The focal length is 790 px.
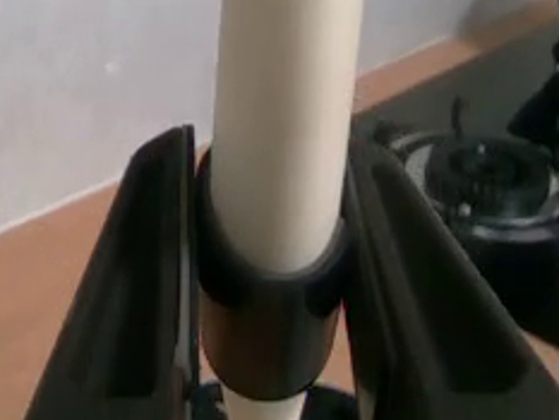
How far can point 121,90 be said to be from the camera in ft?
2.47

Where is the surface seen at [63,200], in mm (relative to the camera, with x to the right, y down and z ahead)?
(-211, -10, 743)

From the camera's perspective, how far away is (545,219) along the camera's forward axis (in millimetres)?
646

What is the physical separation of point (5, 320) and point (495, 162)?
430 mm

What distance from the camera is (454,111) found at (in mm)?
790

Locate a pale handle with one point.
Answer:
[279,138]

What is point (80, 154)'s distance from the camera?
749 mm

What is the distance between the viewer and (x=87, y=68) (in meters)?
0.71

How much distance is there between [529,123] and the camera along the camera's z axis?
0.78m

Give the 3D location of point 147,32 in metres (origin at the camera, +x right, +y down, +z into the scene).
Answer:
(-0.129, -0.173, 0.748)

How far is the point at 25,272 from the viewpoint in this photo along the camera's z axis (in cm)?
63.9

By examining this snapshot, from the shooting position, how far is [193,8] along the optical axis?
781 millimetres
